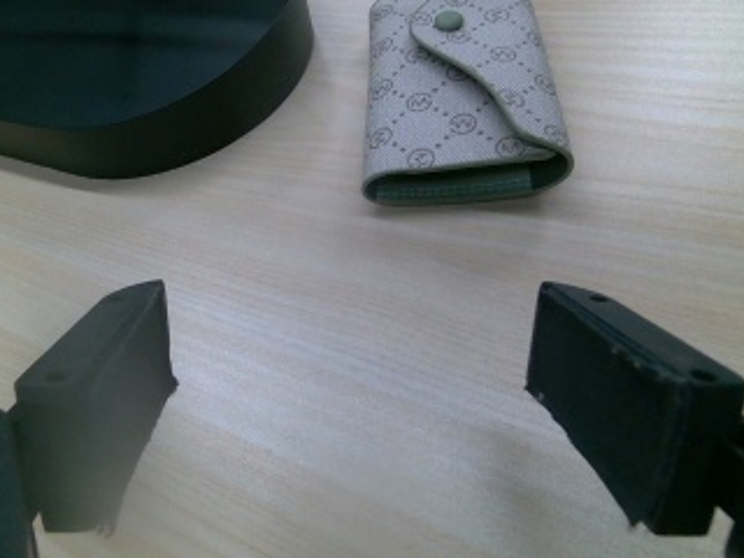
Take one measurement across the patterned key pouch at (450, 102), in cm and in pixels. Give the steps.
Actual span ≈ 6.2 cm
Opposite edges: (368, 102), (559, 102)
Apparent span = 559 - 368 = 191 px
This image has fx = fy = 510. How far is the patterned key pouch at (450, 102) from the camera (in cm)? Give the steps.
Depth = focal length · actual span / apparent span = 510 · 6.2 / 191 = 16.6 cm
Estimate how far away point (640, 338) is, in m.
0.073
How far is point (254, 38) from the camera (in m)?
0.248
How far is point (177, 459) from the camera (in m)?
0.147
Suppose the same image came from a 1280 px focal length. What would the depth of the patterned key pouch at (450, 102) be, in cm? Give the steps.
Depth = focal length · actual span / apparent span = 1280 · 6.2 / 191 = 41.5 cm
